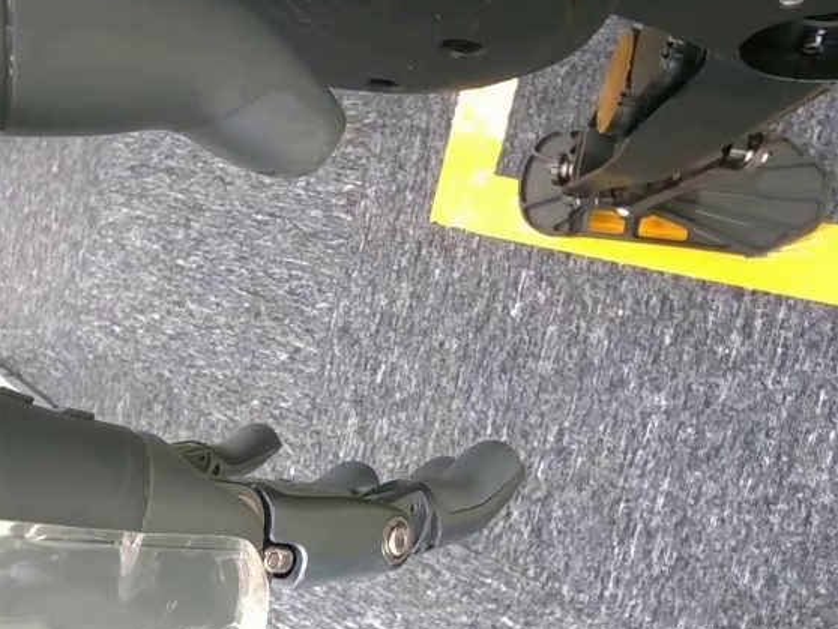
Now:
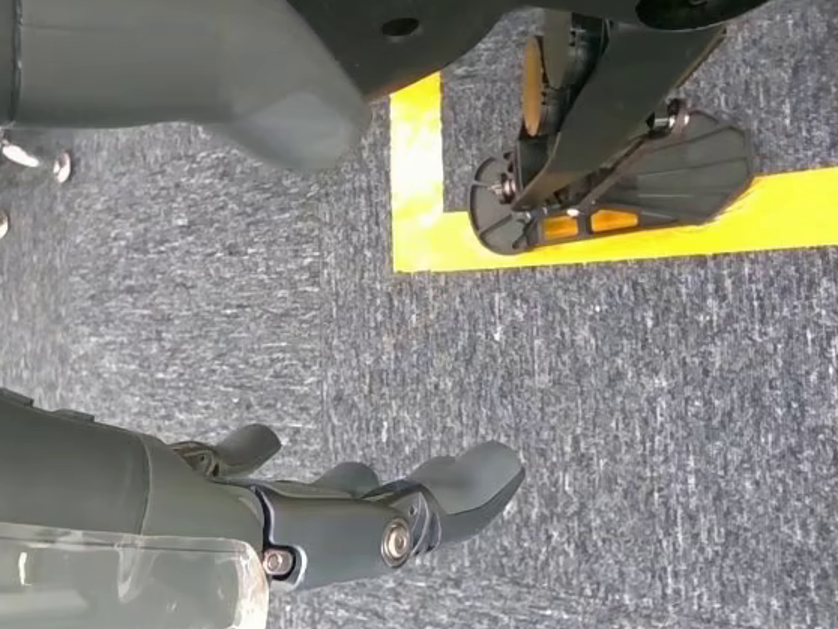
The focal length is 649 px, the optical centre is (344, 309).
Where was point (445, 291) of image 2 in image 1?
[474, 255]
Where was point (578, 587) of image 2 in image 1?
[523, 567]
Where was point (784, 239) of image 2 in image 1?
[830, 294]
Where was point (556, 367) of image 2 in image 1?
[562, 357]
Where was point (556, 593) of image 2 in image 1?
[501, 566]
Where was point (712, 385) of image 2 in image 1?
[710, 417]
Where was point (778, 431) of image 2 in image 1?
[760, 478]
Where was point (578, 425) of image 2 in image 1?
[568, 419]
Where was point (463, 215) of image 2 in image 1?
[513, 182]
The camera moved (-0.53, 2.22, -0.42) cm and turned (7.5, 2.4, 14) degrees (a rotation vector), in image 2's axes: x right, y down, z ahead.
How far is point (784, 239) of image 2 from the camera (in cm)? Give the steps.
Match in image 1: (830, 294)
Lens distortion: small
With the camera's turn undone = (830, 294) rotated by (-7.5, -2.4, -14) degrees = (779, 267)
Shift in y = 267 - 239 = 28 px
Pixels from centre = 267 - 309 = -42 px
Depth = (focal length * move down - pixels from centre * move ahead) / shift = (649 * 2.22 - (-42) * (-0.42)) / 28 = (1440.78 - 17.64) / 28 = 1423.14 / 28 = 50.8 cm
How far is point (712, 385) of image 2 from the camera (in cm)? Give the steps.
Match in image 1: (710, 417)
Lens distortion: small
With the camera's turn undone = (710, 417) rotated by (-7.5, -2.4, -14) degrees = (708, 413)
Shift in y = 413 - 385 = 28 px
Pixels from centre = 413 - 309 = 104 px
Depth = (focal length * move down - pixels from centre * move ahead) / shift = (649 * 2.22 - 104 * (-0.42)) / 28 = (1440.78 - (-43.68)) / 28 = 1484.46 / 28 = 53.0 cm
